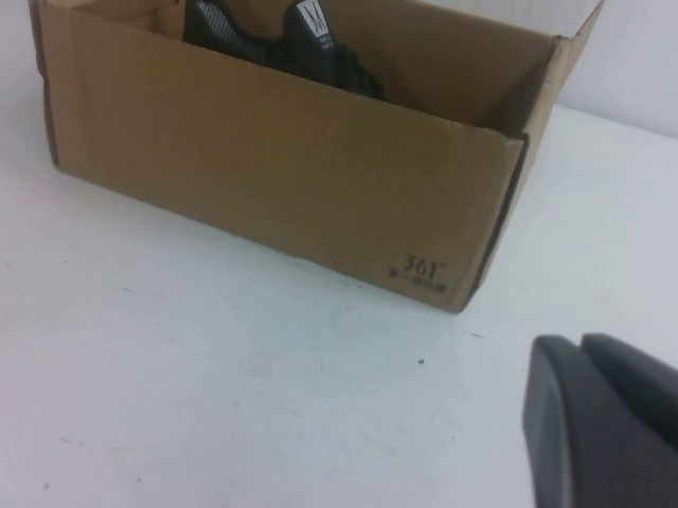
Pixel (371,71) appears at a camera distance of 21.7in.
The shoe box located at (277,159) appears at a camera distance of 15.0in.
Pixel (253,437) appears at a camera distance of 12.2in.
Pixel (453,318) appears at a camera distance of 15.6in.
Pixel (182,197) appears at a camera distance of 17.2in.
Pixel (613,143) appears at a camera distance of 25.2in.
